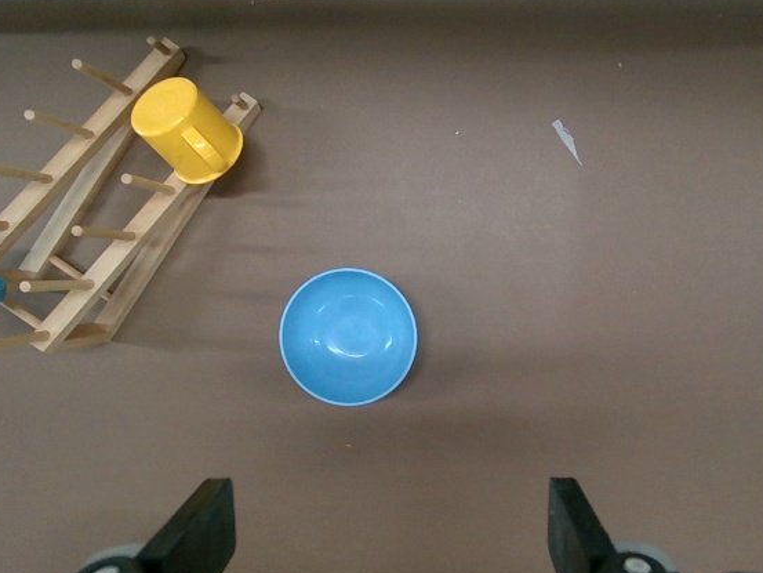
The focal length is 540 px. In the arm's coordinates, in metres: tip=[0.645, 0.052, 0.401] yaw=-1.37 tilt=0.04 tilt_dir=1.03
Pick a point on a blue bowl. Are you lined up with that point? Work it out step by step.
Blue bowl: pixel (348, 336)
Going straight down, the gripper lands at: (430, 324)
Gap right in the image ≈ -0.085 m
Gap up in the image ≈ -0.009 m
Image right, in the arm's axes = (cos(yaw), sin(yaw)) = (cos(-1.37), sin(-1.37)) = (0.199, -0.980)
Image up, in the arm's axes = (-sin(yaw), cos(yaw)) = (0.980, 0.199)
Move = gap right × image right + gap up × image up = -0.085 × (0.199, -0.980) + (-0.009) × (0.980, 0.199) = (-0.026, 0.082) m
Target = tip + move = (0.645, 0.052) + (-0.026, 0.082) = (0.619, 0.134) m
Length of the move = √((-0.026)² + 0.082²) = 0.086 m
Lined up (within 0.02 m)? 0.086 ≥ 0.02, so no
